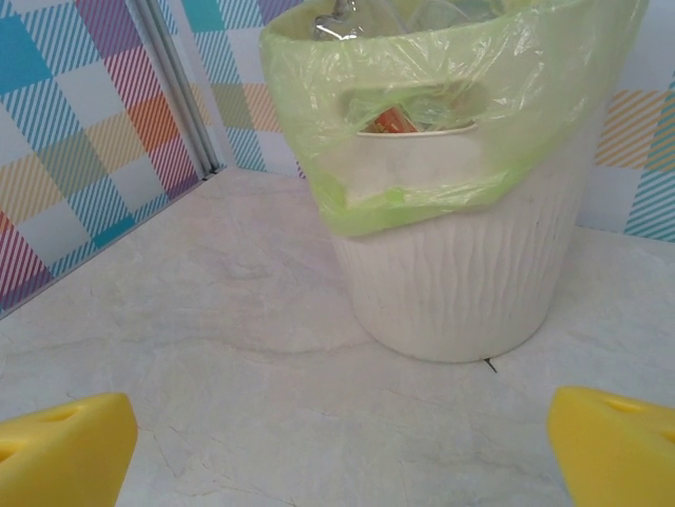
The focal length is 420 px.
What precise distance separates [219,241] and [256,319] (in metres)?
0.201

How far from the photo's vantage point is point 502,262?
31.4 centimetres

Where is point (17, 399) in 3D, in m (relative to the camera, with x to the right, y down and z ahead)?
(-0.359, 0.165, 0.467)

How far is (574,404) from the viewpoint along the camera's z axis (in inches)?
3.30

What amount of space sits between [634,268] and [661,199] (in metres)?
0.091

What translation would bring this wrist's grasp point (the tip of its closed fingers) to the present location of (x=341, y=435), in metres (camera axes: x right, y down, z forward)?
(0.006, 0.125, 0.274)

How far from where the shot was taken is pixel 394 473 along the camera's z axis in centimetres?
33.3

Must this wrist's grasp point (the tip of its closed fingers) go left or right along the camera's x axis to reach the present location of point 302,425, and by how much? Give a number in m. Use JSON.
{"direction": "left", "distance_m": 0.030}

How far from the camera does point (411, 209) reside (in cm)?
27.0

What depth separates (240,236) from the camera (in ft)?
2.140

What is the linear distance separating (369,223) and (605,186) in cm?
36.6

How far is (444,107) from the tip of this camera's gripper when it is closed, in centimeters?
18.9

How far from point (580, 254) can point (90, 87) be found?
0.793 m

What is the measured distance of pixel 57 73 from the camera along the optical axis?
657 mm

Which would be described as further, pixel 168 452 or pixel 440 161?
pixel 168 452

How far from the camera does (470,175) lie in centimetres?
25.3

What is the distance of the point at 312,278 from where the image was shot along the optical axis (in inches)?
21.33

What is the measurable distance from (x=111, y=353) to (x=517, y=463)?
45.1cm

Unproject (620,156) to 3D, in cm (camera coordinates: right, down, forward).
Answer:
(32.9, -11.2, 46.8)

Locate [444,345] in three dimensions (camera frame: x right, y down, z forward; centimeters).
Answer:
(10.4, 8.4, 38.4)

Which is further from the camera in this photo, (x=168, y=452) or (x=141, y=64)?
(x=141, y=64)

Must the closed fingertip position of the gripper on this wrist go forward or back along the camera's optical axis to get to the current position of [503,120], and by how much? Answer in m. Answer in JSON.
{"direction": "forward", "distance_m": 0.132}

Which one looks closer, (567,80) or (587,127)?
(567,80)

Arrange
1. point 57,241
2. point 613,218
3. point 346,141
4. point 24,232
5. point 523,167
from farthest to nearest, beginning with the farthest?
point 57,241, point 24,232, point 613,218, point 346,141, point 523,167

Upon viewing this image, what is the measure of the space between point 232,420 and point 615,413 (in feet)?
1.245

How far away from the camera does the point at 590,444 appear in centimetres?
7.9

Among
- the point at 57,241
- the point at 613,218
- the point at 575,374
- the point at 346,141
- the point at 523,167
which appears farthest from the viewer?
the point at 57,241
